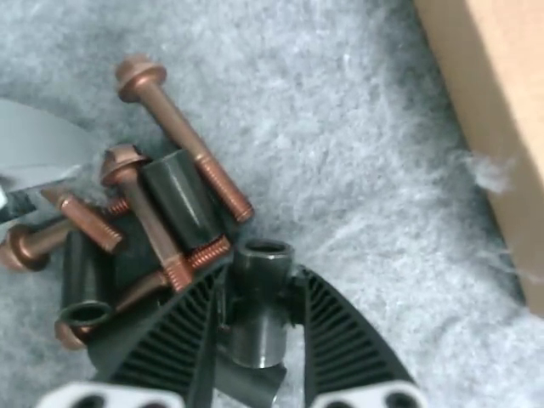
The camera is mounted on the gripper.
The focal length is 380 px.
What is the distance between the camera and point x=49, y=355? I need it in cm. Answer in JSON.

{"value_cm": 16.1}

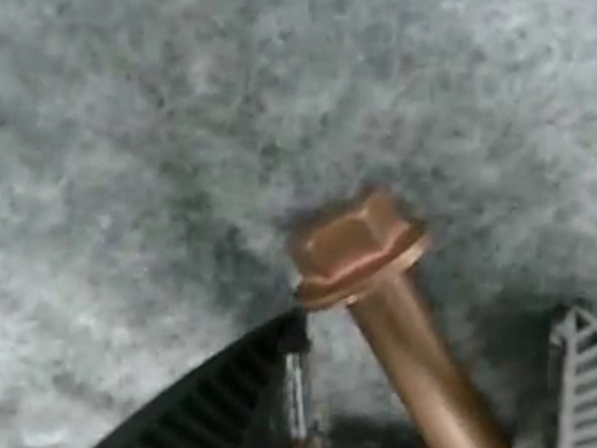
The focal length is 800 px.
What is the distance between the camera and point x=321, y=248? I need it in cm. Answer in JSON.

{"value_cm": 11.9}

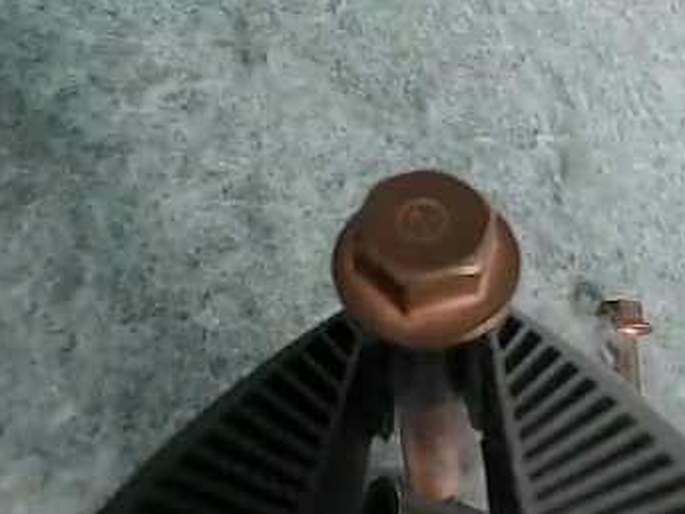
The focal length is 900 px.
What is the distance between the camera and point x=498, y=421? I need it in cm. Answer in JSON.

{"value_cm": 10.7}

